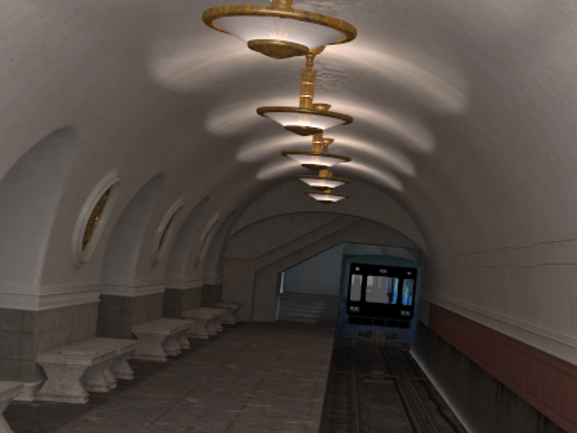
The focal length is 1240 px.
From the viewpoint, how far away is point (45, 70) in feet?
33.9

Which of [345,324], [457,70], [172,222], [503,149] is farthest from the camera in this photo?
[345,324]

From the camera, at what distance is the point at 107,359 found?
1467 cm

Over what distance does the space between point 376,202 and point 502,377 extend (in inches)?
601

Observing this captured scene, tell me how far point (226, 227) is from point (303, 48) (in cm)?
2341

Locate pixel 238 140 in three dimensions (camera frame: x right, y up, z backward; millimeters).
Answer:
(-791, 1226, -20510)

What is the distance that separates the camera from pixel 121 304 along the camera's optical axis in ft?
64.9

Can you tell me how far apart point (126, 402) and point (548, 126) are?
6200 millimetres

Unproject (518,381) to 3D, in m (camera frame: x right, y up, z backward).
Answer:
(2.92, -2.10, -15.50)

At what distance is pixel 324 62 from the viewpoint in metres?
14.1

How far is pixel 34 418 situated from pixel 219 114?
5.94 metres

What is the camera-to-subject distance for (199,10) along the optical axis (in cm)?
1100

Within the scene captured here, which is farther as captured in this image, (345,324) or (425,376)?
(345,324)

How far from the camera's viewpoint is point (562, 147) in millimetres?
10362

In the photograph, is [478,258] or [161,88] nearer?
[161,88]

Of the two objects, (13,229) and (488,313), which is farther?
(488,313)

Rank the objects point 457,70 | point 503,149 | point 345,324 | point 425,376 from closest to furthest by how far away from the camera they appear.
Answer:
point 457,70 → point 503,149 → point 425,376 → point 345,324

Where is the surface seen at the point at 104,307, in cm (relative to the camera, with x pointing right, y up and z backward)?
(-285, -143, -1978)

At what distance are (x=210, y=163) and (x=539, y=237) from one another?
865 centimetres

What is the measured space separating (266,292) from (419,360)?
211 inches

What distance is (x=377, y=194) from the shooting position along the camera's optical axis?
32193 millimetres

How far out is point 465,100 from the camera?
12.6m

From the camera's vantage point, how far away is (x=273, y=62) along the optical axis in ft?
46.6
